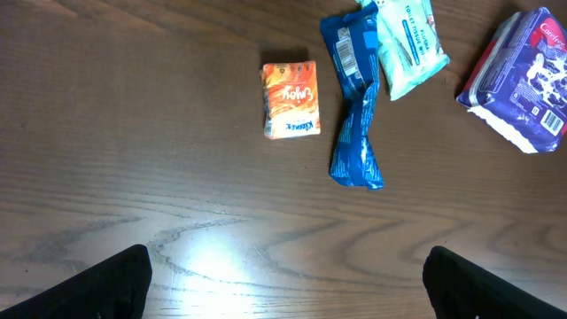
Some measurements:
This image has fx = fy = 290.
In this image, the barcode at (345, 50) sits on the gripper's right.
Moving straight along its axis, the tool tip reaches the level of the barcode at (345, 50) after 239 mm.
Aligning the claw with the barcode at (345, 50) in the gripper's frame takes 61 mm to the right and 44 mm up.
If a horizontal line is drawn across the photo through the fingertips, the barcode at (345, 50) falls above it.
